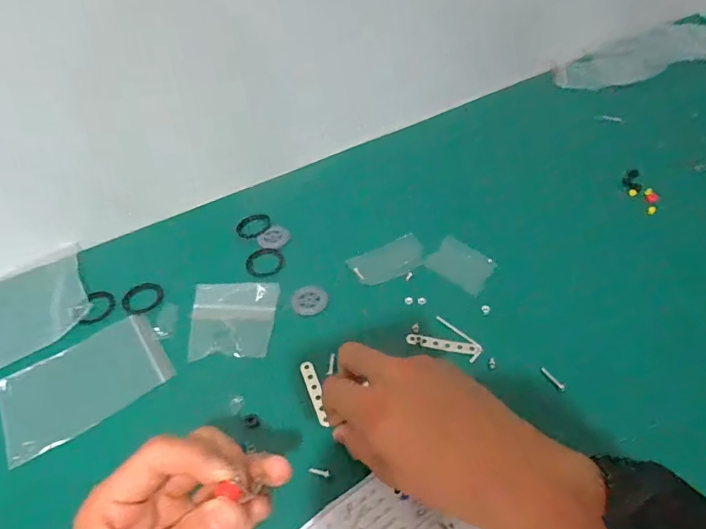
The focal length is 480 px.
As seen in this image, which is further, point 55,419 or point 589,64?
point 589,64

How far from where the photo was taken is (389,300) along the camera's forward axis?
1.440ft

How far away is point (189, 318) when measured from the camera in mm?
438

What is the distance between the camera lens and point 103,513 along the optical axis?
219mm

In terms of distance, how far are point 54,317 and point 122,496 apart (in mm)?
288

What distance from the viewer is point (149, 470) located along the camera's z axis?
0.719 ft

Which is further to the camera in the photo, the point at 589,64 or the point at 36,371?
the point at 589,64

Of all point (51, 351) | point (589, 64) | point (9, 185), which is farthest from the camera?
point (589, 64)

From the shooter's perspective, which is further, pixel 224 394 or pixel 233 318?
pixel 233 318

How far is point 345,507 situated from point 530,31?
66.4cm

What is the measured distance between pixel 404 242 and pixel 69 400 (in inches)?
12.74

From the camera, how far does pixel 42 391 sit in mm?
391

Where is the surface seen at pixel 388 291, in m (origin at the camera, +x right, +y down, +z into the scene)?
(0.033, 0.025, 0.445)

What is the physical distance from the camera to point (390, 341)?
412 millimetres

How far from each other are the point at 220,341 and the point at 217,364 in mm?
21

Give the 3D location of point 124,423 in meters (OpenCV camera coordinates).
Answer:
(-0.174, 0.122, 0.367)

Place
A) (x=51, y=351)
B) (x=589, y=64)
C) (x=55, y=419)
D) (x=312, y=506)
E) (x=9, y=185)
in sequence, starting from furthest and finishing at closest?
(x=589, y=64) → (x=9, y=185) → (x=51, y=351) → (x=55, y=419) → (x=312, y=506)

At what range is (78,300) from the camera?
1.486 feet

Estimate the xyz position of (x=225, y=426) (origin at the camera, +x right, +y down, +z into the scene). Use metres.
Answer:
(-0.096, 0.123, 0.364)

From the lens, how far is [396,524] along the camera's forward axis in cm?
31.1

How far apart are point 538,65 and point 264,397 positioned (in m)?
0.605

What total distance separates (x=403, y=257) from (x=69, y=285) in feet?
1.066

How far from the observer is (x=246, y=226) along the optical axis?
1.684ft
